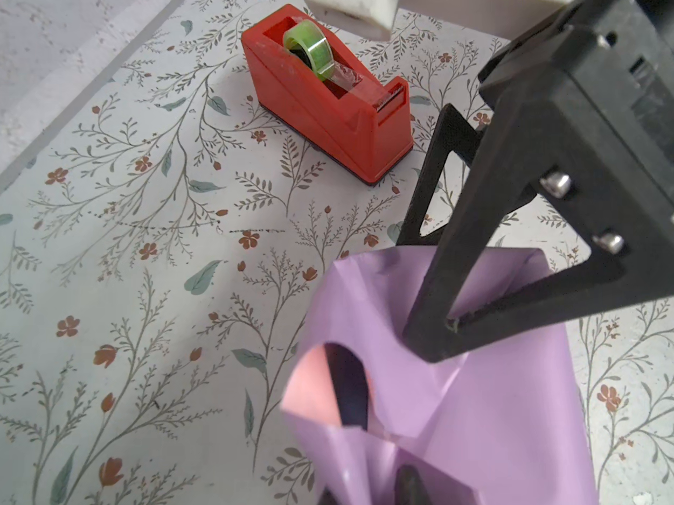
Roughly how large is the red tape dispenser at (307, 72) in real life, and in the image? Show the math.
True size ≈ 16.3 cm
Edges: (248, 29), (410, 149)
Apparent size = √((410 − 248)² + (149 − 29)²) = 202 px
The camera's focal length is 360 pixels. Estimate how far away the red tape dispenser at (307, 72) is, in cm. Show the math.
Depth = focal length × true size / apparent size = 360 × 16.3 / 202 = 29.0 cm
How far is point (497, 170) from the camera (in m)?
0.089
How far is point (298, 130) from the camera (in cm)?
34.0
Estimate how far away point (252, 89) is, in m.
0.374
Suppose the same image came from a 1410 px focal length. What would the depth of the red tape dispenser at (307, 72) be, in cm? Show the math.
Depth = focal length × true size / apparent size = 1410 × 16.3 / 202 = 113.8 cm
